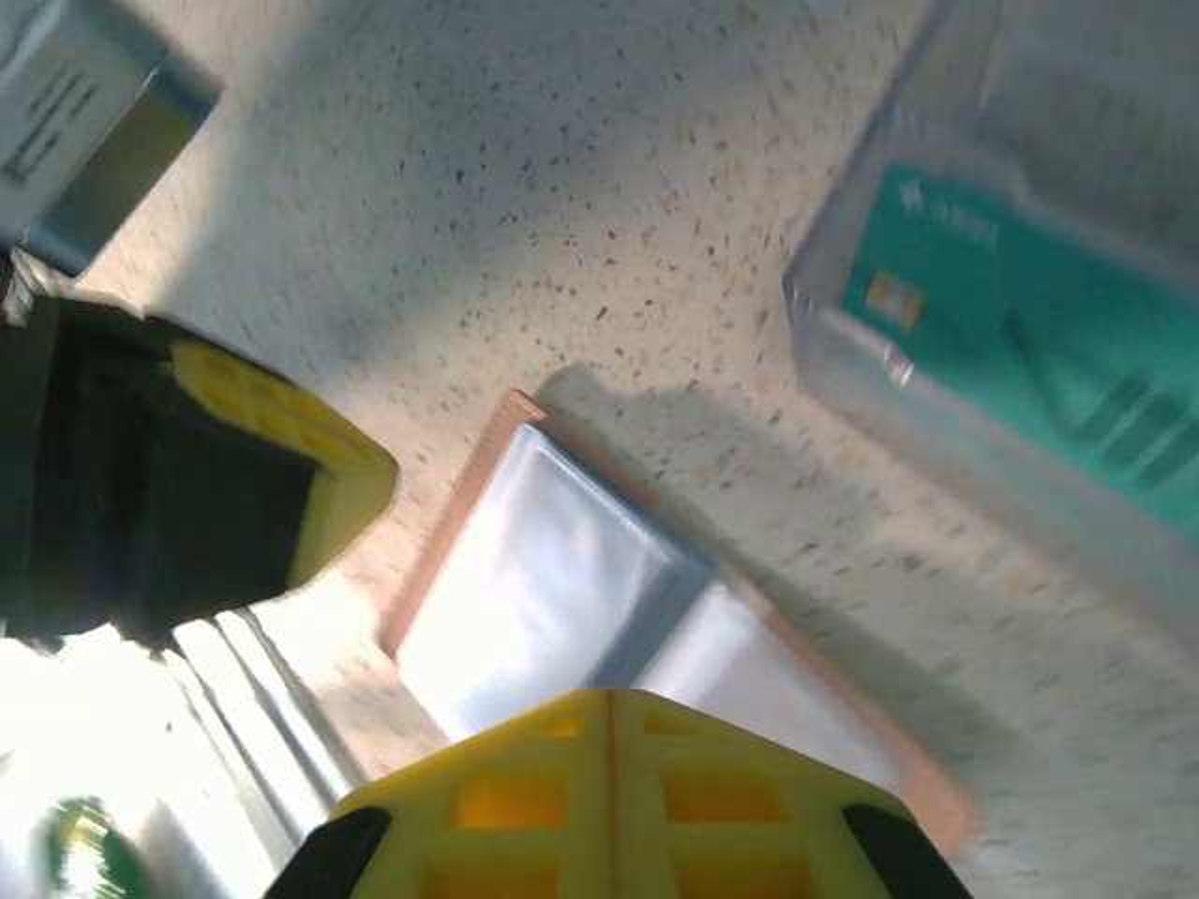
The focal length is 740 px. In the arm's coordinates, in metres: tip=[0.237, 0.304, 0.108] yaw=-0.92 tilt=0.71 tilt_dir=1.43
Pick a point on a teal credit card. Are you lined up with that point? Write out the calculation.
Teal credit card: pixel (1068, 345)
Spot straight below the gripper: (823, 606)
Offset right in the image ≈ 0.051 m
Offset up in the image ≈ 0.053 m
Image right, in the arm's axes = (cos(yaw), sin(yaw)) = (cos(-0.92), sin(-0.92)) = (0.606, -0.796)
Image up, in the arm's axes = (-sin(yaw), cos(yaw)) = (0.796, 0.606)
Move = offset right × image right + offset up × image up = 0.051 × (0.606, -0.796) + 0.053 × (0.796, 0.606) = (0.073, -0.008) m
Target = tip + move = (0.237, 0.304) + (0.073, -0.008) = (0.310, 0.296) m
Distance to move = √(0.073² + (-0.008)²) = 0.073 m
Lined up (within 0.02 m)? 0.073 ≥ 0.02, so no
